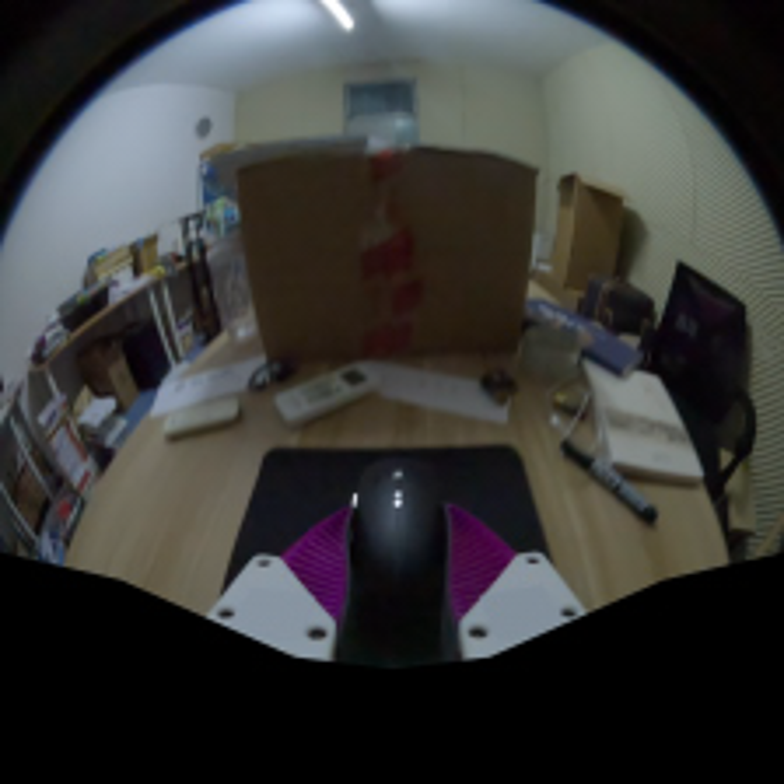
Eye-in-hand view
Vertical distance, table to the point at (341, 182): 259 millimeters
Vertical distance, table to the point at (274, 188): 264 millimeters
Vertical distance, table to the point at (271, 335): 51 millimeters
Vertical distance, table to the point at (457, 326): 49 millimeters
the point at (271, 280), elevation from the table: 136 millimeters
